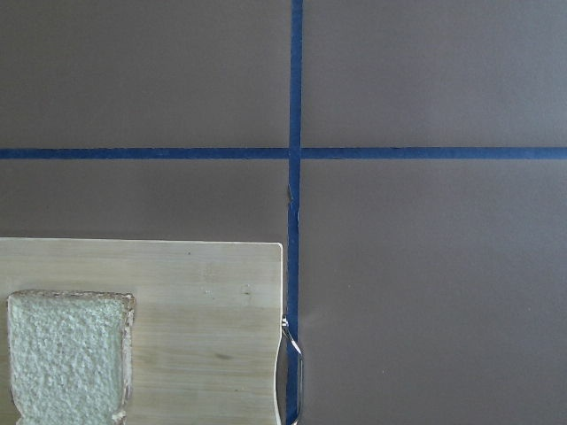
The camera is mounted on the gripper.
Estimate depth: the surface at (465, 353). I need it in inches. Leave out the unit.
13.7
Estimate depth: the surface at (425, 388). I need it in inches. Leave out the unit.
13.8
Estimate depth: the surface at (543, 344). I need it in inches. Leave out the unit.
13.6
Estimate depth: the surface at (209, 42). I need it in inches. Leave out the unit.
14.6
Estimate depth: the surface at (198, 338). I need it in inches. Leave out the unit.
13.9
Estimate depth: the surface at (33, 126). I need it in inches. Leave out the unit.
15.0
